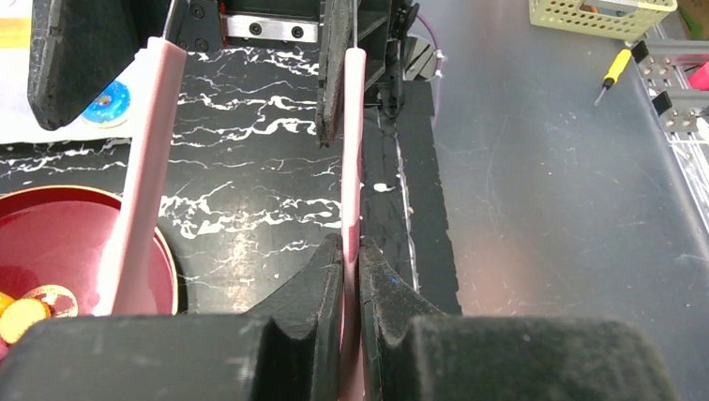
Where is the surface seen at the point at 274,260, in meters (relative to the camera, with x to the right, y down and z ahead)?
(-0.098, 0.074, 0.499)

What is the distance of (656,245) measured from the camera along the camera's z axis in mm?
559

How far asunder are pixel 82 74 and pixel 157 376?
150 millimetres

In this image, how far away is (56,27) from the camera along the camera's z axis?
0.420 feet

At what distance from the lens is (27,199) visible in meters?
0.483

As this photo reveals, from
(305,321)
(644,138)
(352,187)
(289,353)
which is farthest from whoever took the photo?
(644,138)

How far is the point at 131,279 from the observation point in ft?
0.410

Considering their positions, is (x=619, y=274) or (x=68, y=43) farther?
(x=619, y=274)

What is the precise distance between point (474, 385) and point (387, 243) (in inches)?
19.46

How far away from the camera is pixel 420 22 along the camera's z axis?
679 mm

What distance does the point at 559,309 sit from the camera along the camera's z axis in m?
0.510

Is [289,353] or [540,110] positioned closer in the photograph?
[289,353]

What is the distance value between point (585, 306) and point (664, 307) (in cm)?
11.2

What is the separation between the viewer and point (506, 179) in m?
0.576

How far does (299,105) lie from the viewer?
59.1 centimetres

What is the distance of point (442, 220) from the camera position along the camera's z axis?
538 mm

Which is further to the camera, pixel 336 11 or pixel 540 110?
pixel 540 110

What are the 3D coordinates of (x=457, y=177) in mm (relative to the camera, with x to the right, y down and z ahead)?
(144, -32, 568)

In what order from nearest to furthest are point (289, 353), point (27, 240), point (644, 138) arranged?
point (289, 353), point (27, 240), point (644, 138)

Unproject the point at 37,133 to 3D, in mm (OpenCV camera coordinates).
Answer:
(-405, -86, 514)

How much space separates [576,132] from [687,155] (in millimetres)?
181

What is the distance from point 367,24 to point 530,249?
45.7 cm

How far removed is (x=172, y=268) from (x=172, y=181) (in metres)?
0.127
